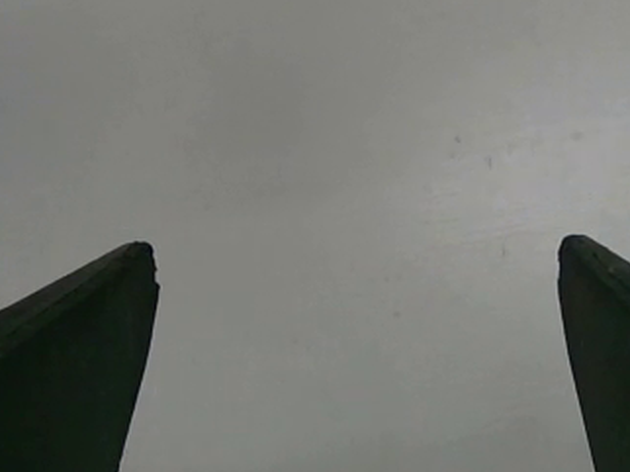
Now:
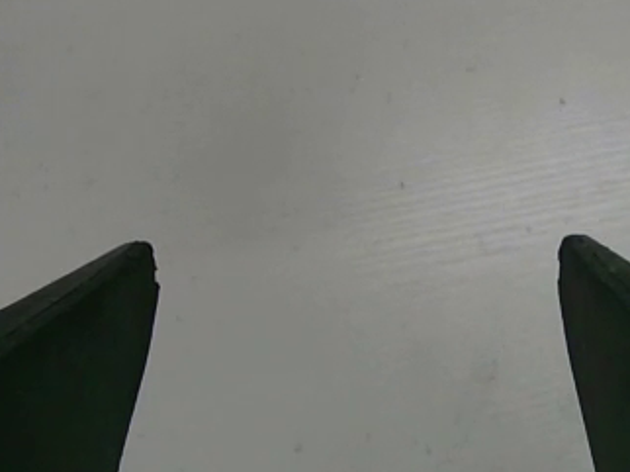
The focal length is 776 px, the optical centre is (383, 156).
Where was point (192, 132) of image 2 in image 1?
[293, 191]
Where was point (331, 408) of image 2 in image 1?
out of view
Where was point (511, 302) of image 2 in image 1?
hidden
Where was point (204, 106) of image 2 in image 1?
[304, 166]
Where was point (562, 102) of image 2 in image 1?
out of view
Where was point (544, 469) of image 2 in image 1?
out of view
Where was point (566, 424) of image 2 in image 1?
out of view
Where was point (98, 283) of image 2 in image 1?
on the gripper
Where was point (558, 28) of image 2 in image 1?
out of view
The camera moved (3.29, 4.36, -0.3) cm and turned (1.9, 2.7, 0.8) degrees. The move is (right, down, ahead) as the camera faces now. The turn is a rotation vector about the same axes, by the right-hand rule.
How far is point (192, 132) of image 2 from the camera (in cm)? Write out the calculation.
In image 1: (293, 191)
Lens distortion: small
Without the rotation = (293, 191) rotated by (-1.9, -2.7, -0.8) degrees = (256, 219)
Shift in y = 219 − 132 = 87 px
Pixels from centre = 219 − 156 = 63 px
Depth = (focal length × move down − pixels from centre × move ahead) / shift = (776 × 4.36 − 63 × (-0.3)) / 87 = (3383.36 − (-18.9)) / 87 = 3402.26 / 87 = 39.1 cm
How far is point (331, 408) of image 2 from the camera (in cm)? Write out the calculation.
In image 1: out of view, so can't triangulate
Depth ≈ 35.2 cm
